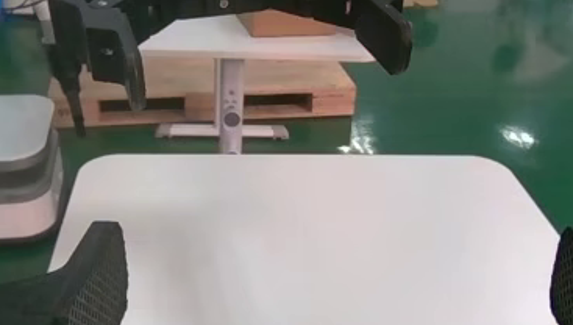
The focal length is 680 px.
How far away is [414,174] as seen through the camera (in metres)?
0.833

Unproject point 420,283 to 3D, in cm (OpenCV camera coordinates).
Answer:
(13.2, 12.0, 66.2)

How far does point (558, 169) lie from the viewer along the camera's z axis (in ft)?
7.328

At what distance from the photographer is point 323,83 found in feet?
8.057

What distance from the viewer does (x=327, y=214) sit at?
761 millimetres

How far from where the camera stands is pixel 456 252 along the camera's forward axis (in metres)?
0.702

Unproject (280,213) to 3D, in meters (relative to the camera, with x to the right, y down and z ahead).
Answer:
(-0.007, 0.058, 0.765)

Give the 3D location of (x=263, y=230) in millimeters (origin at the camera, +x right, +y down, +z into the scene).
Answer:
(-25, 74, 736)

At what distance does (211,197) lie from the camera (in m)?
0.790

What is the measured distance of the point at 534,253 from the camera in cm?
70.1

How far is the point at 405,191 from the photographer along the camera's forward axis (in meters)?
0.801

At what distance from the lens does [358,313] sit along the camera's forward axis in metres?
0.628
